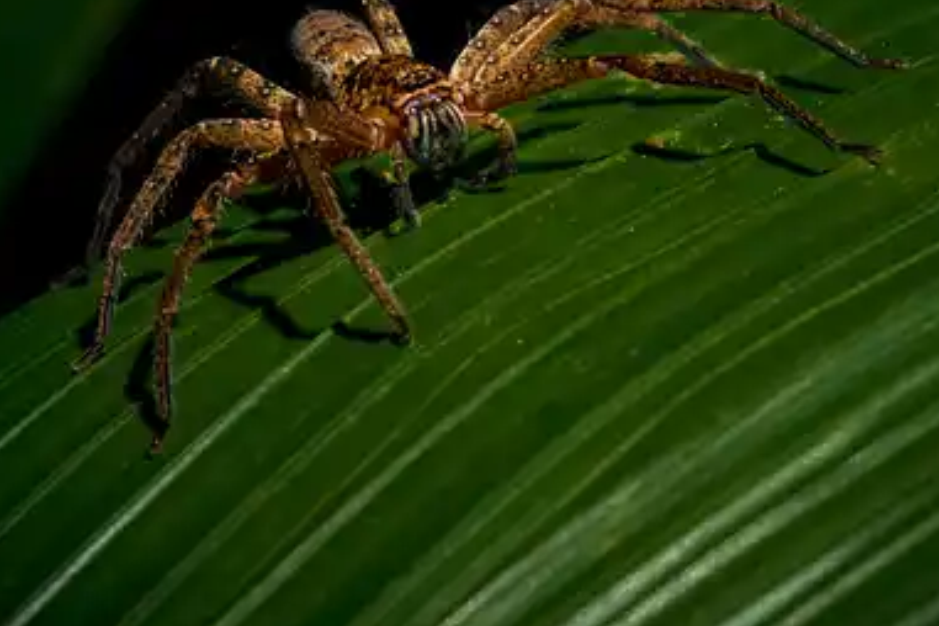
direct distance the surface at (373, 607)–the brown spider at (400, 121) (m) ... 0.060
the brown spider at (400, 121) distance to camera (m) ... 0.136
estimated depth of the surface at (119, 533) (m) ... 0.091
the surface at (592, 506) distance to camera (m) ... 0.080
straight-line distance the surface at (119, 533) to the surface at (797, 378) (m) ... 0.036
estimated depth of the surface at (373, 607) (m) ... 0.082
